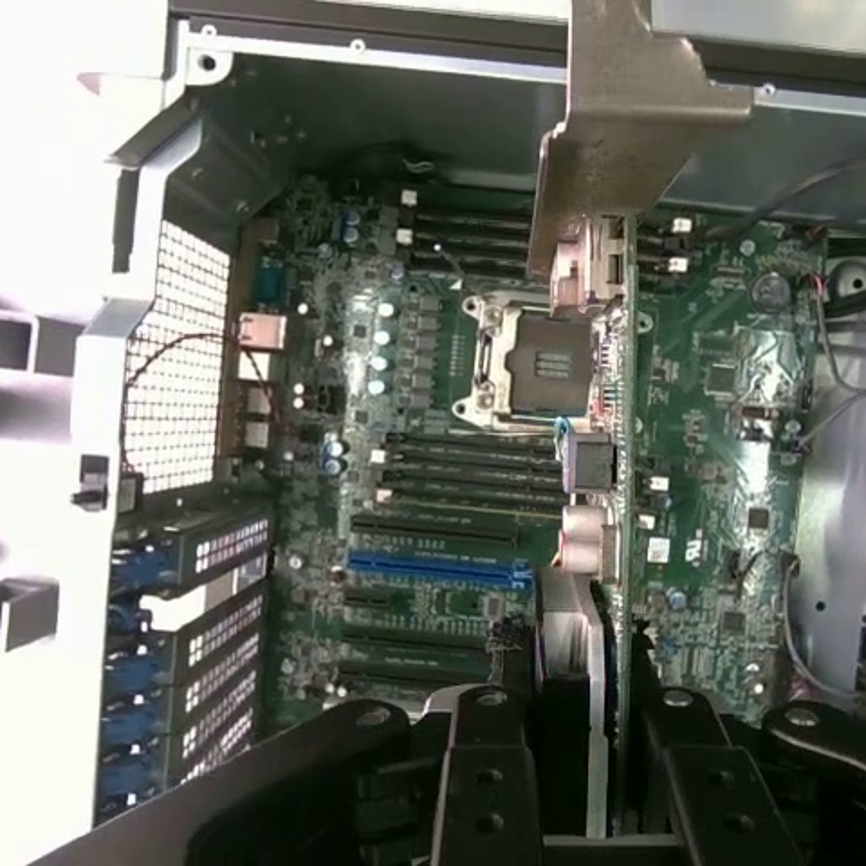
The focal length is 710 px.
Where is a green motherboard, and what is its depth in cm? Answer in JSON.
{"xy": [421, 495], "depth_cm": 38.6}
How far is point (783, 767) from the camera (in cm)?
9.9
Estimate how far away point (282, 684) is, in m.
0.392
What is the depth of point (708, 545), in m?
0.389
